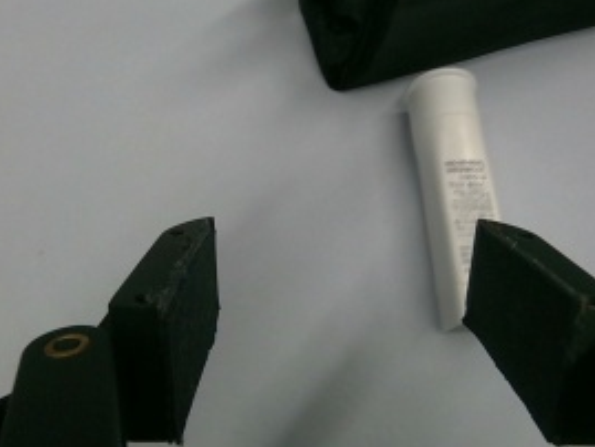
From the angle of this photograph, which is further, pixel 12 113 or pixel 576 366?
pixel 12 113

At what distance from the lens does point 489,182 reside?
162 millimetres

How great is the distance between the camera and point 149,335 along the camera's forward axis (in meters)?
0.069

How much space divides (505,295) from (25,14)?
0.761 feet

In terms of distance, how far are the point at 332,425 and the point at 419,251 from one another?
0.066 metres

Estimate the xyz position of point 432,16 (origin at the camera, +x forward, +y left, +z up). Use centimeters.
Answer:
(16.4, -4.7, 7.1)

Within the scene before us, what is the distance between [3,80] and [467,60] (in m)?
0.196

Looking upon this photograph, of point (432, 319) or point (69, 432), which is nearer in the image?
point (69, 432)

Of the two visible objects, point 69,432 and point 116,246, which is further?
point 116,246

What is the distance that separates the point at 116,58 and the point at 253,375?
144 millimetres

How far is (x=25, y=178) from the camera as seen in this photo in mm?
181

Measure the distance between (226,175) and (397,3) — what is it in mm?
84

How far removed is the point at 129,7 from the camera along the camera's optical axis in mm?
218

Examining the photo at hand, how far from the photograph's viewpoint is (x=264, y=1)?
21.9cm

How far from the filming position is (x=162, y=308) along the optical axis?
69 mm

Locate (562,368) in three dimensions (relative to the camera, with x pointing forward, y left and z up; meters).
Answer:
(0.072, -0.041, -0.022)

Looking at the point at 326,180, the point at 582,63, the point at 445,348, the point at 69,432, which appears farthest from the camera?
the point at 582,63

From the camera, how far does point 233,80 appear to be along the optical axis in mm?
199

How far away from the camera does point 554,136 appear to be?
19.1 centimetres

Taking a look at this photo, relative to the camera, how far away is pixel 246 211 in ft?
0.577

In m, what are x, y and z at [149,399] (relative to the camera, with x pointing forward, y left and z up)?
(0.071, 0.022, -0.026)

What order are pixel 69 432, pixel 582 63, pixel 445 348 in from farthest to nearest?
pixel 582 63 > pixel 445 348 > pixel 69 432

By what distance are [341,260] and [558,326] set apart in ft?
0.325
